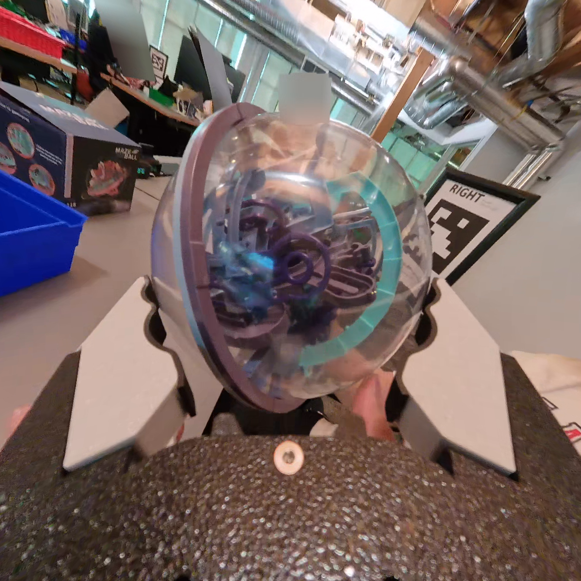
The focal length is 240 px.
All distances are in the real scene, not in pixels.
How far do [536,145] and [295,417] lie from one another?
4.337 m

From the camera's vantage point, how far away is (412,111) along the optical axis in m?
4.234

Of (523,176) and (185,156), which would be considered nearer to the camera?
(185,156)

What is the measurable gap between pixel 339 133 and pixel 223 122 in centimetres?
5.4

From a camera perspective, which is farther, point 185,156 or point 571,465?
point 185,156

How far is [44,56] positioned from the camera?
4.832ft

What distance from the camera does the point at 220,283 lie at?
98mm

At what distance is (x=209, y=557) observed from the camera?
38mm

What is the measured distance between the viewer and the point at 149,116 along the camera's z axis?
3043mm

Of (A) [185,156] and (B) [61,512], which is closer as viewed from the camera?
(B) [61,512]

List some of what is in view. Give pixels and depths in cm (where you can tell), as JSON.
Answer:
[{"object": "grey table", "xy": [78, 314], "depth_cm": 35.1}, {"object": "blue bin", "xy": [31, 232], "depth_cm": 29.9}, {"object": "framed marker sign", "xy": [471, 226], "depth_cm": 56.0}, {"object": "clear maze ball", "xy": [292, 251]}, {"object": "dark maze ball box", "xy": [78, 169], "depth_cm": 46.6}]

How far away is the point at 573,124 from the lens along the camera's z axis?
291.5cm

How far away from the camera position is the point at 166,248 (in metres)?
0.099

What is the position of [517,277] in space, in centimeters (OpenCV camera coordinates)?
(242.6, -13.7, 260.4)

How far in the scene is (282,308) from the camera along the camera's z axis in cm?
10.5

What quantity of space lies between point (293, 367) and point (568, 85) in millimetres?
4762

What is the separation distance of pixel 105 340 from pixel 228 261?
5.0cm

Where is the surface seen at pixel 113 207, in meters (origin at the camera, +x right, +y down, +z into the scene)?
(-0.425, -0.200, 0.586)
